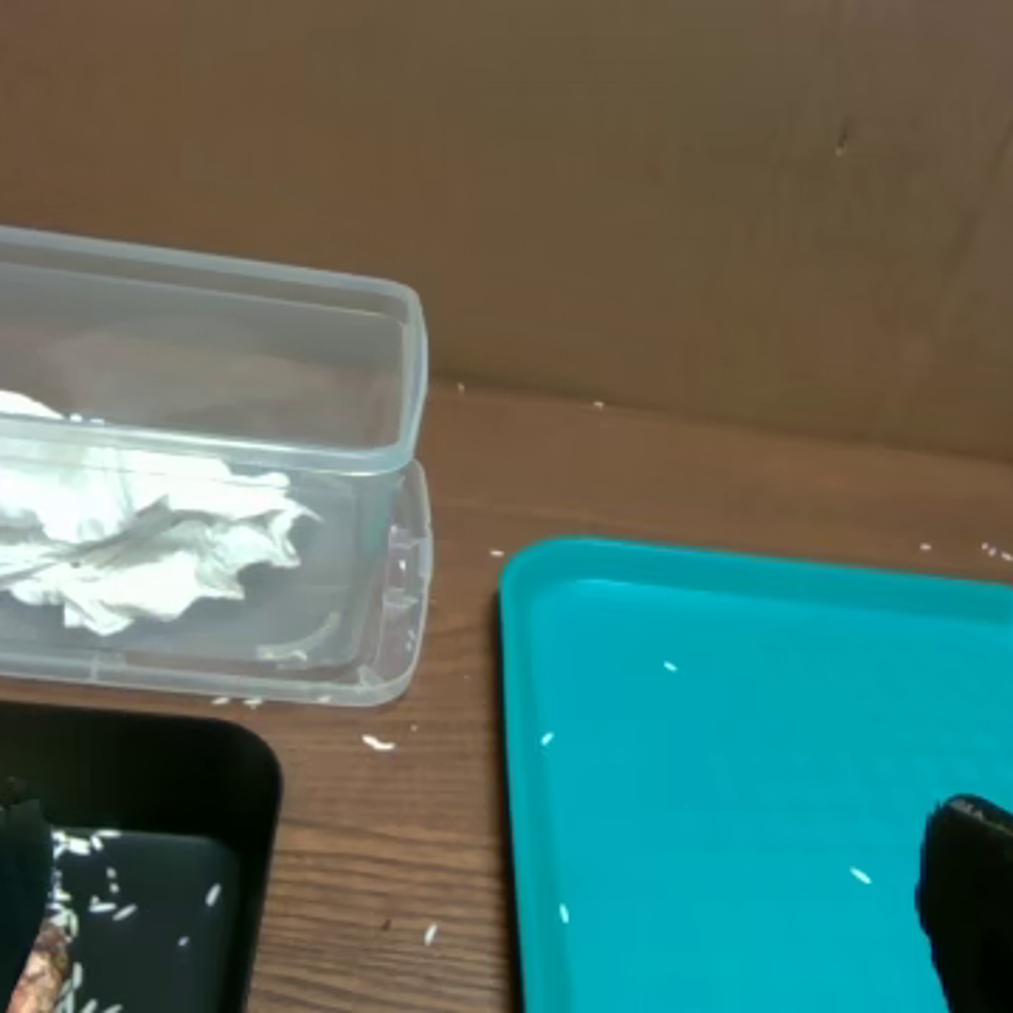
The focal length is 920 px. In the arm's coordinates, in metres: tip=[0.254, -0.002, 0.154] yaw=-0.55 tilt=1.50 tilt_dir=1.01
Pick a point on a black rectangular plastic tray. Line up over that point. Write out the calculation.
Black rectangular plastic tray: at (158, 778)
Going straight down, the gripper lands: below the picture
Gap right in the picture ≈ -0.074 m
Gap up in the picture ≈ 0.127 m
Picture right, in the arm's axes = (cos(yaw), sin(yaw)) = (cos(-0.55), sin(-0.55)) = (0.853, -0.523)
Picture up, in the arm's axes = (-sin(yaw), cos(yaw)) = (0.523, 0.853)
Move = gap right × picture right + gap up × picture up = -0.074 × (0.853, -0.523) + 0.127 × (0.523, 0.853) = (0.003, 0.147) m
Target = tip + move = (0.254, -0.002) + (0.003, 0.147) = (0.257, 0.145) m
Distance to move = √(0.003² + 0.147²) = 0.147 m
Already lined up (within 0.02 m)? 0.147 ≥ 0.02, so no
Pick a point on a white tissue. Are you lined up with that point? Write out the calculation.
White tissue: at (113, 533)
Going straight down, the gripper lands: below the picture
Gap right in the picture ≈ -0.113 m
Gap up in the picture ≈ 0.205 m
Picture right, in the arm's axes = (cos(yaw), sin(yaw)) = (cos(-0.55), sin(-0.55)) = (0.853, -0.523)
Picture up, in the arm's axes = (-sin(yaw), cos(yaw)) = (0.523, 0.853)
Move = gap right × picture right + gap up × picture up = -0.113 × (0.853, -0.523) + 0.205 × (0.523, 0.853) = (0.011, 0.234) m
Target = tip + move = (0.254, -0.002) + (0.011, 0.234) = (0.265, 0.232) m
Distance to move = √(0.011² + 0.234²) = 0.234 m
Lined up (within 0.02 m)? 0.234 ≥ 0.02, so no
